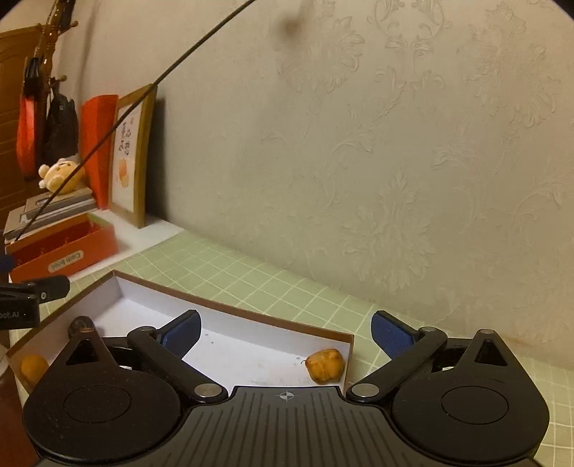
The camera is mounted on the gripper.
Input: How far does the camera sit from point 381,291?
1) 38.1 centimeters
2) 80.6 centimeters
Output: 1
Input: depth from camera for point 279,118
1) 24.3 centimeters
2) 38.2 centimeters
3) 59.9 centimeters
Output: 2
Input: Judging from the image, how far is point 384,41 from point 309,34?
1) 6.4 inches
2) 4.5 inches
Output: 2
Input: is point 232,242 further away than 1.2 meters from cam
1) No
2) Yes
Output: 1
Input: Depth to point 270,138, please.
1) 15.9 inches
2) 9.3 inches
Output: 1
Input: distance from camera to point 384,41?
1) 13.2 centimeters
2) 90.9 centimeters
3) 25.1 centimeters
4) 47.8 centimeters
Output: 3
